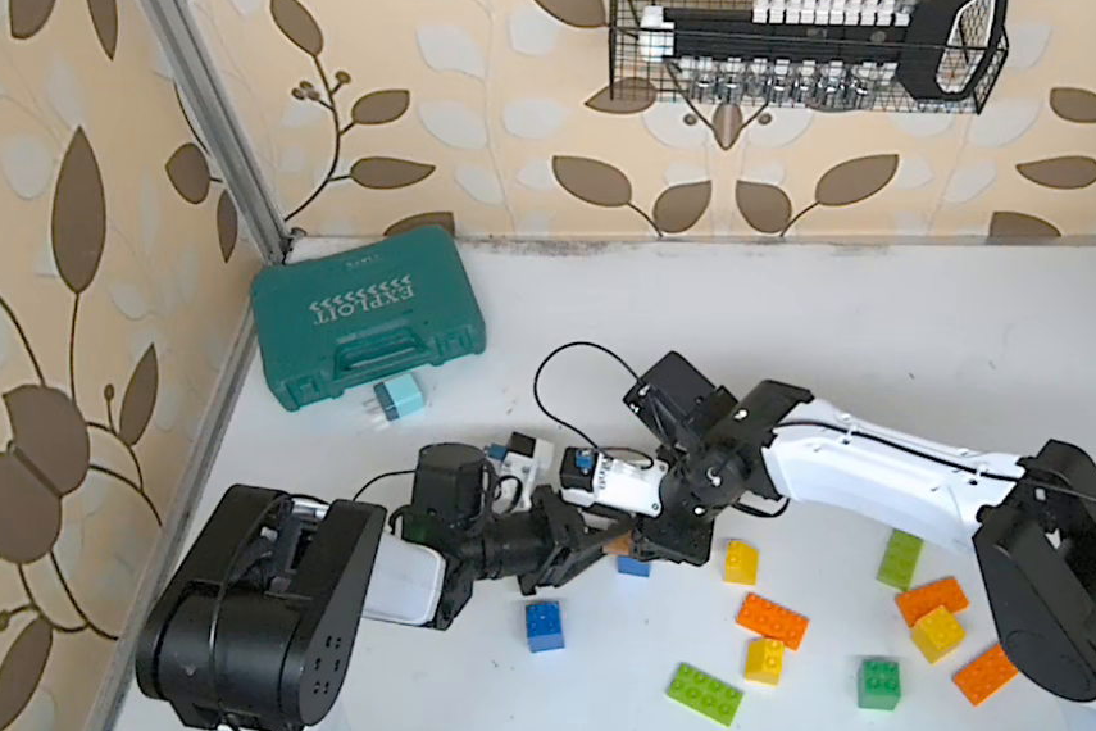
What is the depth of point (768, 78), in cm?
89.6
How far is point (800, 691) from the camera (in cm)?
87.1
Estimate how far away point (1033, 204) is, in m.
1.220
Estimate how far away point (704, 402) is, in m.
0.754
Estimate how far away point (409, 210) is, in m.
1.235
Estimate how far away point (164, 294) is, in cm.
102.6
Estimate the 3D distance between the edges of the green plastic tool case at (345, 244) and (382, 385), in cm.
19.0
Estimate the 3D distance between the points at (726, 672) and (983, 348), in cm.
50.3
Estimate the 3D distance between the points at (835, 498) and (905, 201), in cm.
66.1
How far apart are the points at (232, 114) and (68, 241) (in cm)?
31.8
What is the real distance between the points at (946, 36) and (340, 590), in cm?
68.1
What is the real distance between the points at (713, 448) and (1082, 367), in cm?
61.1
